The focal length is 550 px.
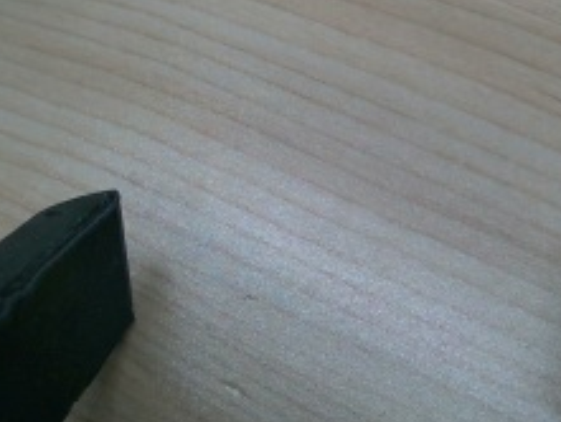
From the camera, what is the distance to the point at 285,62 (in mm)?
118

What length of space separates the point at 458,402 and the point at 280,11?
3.48 inches

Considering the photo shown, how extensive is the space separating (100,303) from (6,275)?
16 millimetres

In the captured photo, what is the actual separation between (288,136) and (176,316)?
0.132 feet

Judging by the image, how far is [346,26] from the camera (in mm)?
120

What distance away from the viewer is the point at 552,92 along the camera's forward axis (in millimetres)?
109

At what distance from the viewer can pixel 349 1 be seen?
0.402ft

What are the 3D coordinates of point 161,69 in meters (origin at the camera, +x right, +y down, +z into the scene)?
(-0.025, -0.030, 0.120)

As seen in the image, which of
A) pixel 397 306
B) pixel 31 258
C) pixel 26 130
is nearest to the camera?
pixel 31 258

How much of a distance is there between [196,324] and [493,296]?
0.172 ft

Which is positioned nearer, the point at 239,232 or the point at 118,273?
the point at 118,273

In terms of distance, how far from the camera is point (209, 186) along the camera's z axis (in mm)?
109

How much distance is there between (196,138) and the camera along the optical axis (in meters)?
0.11

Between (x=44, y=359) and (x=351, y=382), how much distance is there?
0.156ft

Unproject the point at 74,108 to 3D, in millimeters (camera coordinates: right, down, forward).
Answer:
(-42, -22, 118)

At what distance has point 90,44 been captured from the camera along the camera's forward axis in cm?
12.4

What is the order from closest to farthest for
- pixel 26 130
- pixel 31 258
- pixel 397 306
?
1. pixel 31 258
2. pixel 397 306
3. pixel 26 130

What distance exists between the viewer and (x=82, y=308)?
0.08 metres

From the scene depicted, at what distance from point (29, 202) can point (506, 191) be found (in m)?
0.09

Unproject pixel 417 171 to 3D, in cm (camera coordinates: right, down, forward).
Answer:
(2.7, -0.8, 10.5)

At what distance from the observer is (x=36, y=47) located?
0.12 meters

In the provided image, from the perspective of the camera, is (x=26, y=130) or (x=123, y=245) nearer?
(x=123, y=245)

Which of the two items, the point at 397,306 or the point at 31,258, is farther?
the point at 397,306
